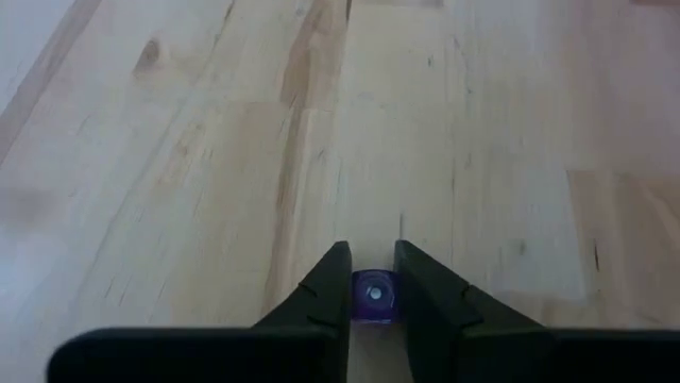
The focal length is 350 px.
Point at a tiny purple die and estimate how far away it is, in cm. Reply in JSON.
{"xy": [374, 282], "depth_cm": 9.6}
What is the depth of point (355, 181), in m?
0.12
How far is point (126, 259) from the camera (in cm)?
10.9
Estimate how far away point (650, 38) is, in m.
0.15
